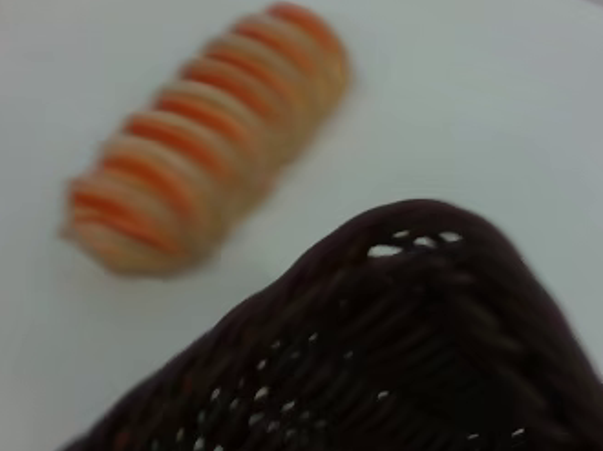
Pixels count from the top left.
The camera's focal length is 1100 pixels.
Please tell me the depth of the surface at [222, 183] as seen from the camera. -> roughly 0.419 meters
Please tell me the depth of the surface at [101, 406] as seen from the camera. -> roughly 0.398 meters
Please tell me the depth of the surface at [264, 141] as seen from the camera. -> roughly 0.433 meters
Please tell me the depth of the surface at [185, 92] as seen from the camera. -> roughly 0.441 meters
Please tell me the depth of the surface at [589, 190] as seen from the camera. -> roughly 0.440 meters
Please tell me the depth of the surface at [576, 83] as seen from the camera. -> roughly 0.480 meters
